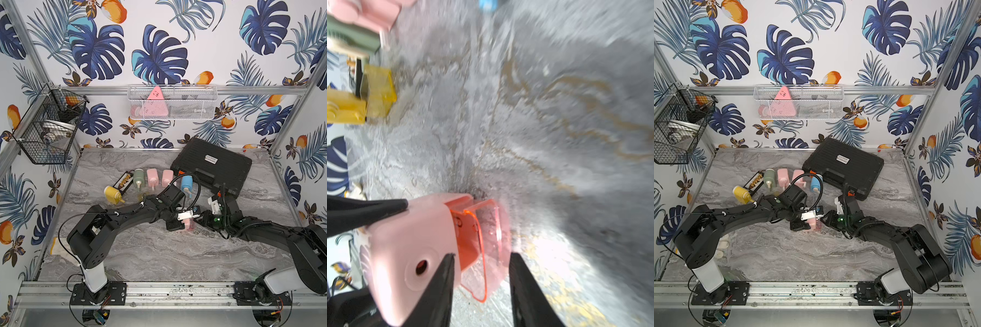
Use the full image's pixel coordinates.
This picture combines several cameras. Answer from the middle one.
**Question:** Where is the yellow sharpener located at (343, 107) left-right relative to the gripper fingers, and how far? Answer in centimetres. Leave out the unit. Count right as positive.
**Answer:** -26

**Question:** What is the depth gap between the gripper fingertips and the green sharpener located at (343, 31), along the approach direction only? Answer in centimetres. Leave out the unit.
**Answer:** 23

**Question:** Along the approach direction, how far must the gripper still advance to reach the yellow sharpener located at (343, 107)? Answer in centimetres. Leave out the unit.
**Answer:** 28

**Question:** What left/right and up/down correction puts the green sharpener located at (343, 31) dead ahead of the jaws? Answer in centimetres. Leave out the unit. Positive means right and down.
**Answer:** (-19, -12)

